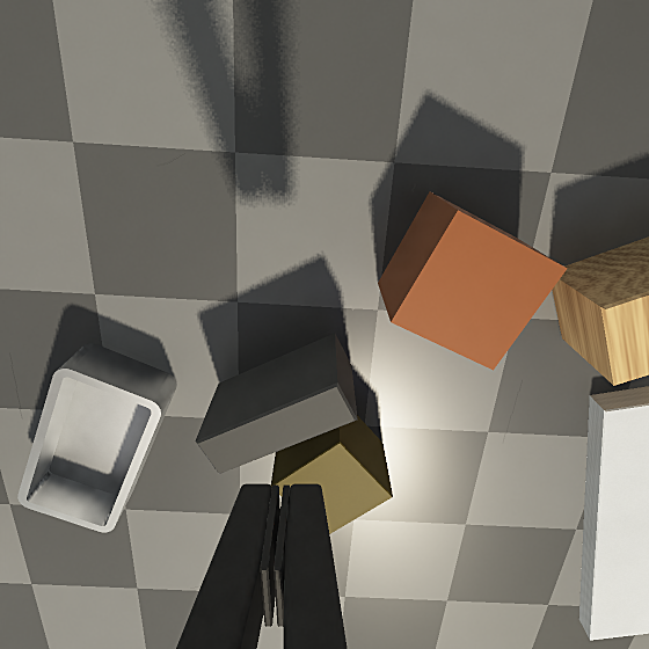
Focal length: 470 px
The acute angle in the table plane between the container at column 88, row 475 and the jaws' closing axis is 64 degrees.
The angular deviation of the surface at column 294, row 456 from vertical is 0 degrees.
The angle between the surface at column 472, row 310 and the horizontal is 0 degrees.
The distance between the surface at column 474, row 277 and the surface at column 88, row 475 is 0.175 m.
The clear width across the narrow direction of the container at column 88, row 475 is 0.032 m.
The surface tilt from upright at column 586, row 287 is 0 degrees.
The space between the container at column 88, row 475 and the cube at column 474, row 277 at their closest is 0.087 m.
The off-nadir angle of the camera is 24 degrees.
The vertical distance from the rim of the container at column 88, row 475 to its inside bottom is 0.016 m.
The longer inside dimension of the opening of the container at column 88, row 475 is 0.062 m.
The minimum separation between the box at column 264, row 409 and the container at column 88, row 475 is 0.017 m.
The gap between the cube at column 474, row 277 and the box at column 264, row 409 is 0.024 m.
